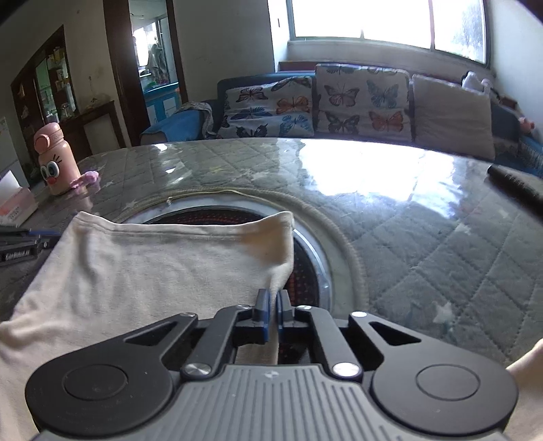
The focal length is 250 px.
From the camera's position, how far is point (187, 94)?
183.8 cm

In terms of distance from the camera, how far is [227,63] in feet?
5.259

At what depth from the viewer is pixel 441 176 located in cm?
29.6

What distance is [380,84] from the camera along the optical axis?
1.241 metres

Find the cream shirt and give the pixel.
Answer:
(152,264)

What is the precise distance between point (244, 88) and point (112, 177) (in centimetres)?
143.4

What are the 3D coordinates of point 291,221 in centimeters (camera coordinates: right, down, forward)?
(1.7, -1.2, 22.1)

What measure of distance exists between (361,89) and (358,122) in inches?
8.63

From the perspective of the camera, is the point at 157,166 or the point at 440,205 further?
the point at 157,166

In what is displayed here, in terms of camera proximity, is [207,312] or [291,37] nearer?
[207,312]

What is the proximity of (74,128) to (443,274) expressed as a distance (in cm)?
284.3

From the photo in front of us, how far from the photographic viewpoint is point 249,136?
4.611 feet

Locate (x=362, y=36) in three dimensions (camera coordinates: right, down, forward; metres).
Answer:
(0.866, -1.892, 1.741)

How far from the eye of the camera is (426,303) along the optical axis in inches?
6.09

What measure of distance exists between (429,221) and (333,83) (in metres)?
1.472

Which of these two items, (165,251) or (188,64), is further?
(188,64)

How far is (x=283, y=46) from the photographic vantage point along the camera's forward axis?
1721mm

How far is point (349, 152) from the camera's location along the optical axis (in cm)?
36.9
